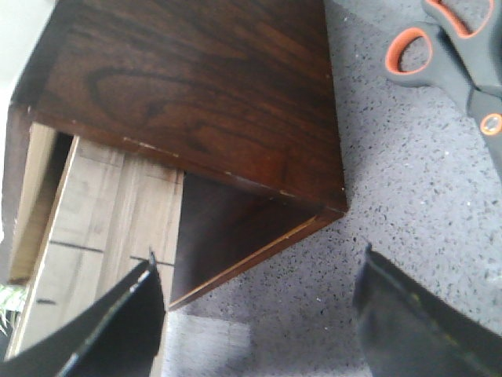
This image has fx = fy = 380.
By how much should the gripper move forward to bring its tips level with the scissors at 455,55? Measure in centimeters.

Around 12.6cm to go.

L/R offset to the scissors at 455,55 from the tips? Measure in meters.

For the scissors at 455,55: 0.113m to the right.

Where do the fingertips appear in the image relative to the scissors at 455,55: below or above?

In the image, the fingertips are below the scissors at 455,55.

